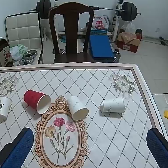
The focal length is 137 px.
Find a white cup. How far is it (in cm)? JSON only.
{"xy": [77, 107], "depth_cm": 53.8}
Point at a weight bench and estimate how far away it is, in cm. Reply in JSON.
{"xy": [101, 47], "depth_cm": 184.9}
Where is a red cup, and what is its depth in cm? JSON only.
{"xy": [36, 101], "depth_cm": 52.3}
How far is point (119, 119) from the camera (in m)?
0.592
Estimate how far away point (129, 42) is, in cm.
215.3
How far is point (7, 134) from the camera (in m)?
0.490
